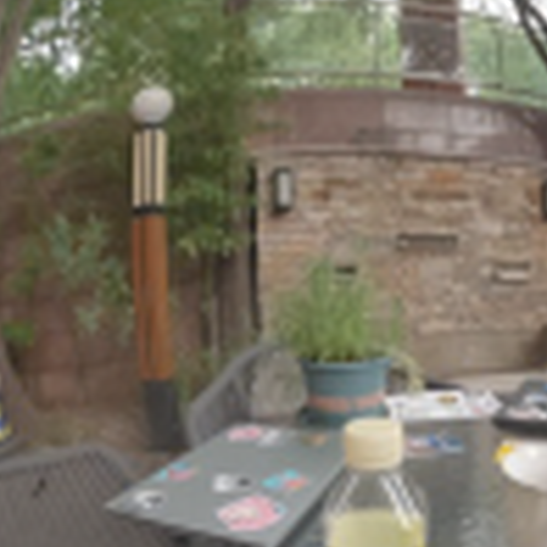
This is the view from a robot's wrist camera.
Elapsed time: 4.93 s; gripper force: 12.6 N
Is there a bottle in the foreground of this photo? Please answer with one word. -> Yes
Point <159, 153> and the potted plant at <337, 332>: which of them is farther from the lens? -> point <159, 153>
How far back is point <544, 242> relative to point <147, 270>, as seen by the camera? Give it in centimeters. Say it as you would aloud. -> one hundred thirteen centimetres
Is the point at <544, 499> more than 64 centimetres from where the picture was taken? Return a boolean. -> false
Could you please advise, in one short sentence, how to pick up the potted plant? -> Grip the pot firmly by its sides and keep it upright so the soil doesn't spill.
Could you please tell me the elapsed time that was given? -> 4.93 s
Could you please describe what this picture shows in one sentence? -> It shows an outdoor patio with a table holding a sticker-covered laptop, a capped bottle and a potted plant, with mesh chairs, a tall post topped by a white globe, and a stone wall behind.
